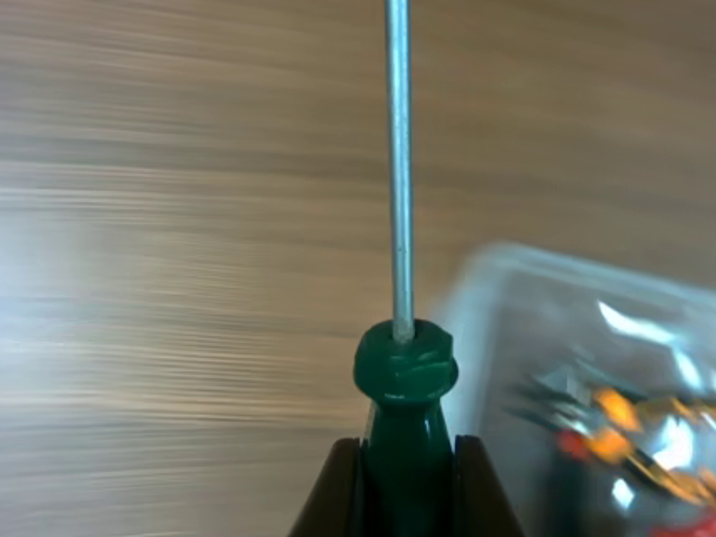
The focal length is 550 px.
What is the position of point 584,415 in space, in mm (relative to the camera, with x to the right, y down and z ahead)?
(145, 94, 332)

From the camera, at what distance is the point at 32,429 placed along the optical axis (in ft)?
0.916

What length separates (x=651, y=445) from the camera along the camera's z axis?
13.27 inches

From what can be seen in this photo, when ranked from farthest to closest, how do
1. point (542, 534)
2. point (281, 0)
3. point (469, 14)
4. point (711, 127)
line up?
1. point (711, 127)
2. point (469, 14)
3. point (281, 0)
4. point (542, 534)

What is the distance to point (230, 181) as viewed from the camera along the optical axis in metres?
0.318

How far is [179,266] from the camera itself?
1.000 feet

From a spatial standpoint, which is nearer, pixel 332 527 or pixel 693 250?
pixel 332 527

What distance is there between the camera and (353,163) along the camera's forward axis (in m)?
0.333

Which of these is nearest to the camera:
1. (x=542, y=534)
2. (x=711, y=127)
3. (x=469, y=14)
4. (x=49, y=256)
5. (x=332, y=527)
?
(x=332, y=527)

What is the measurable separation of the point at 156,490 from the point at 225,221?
5.69 inches

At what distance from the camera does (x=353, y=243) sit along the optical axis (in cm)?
32.4

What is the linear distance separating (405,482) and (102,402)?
0.249m

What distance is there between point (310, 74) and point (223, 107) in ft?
0.186

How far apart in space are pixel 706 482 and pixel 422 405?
363mm

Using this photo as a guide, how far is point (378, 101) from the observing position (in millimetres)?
342

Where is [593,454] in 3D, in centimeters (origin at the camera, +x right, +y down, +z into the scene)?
(14.9, 11.8, 32.9)

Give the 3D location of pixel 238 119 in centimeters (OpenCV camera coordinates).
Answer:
(-6.9, -8.7, 32.4)

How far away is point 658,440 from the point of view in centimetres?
33.9

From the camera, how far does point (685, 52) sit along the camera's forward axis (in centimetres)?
39.7

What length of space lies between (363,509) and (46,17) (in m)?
0.340

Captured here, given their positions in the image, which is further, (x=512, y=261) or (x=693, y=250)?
(x=693, y=250)

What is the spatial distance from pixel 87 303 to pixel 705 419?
389 mm

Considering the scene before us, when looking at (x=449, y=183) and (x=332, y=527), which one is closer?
(x=332, y=527)
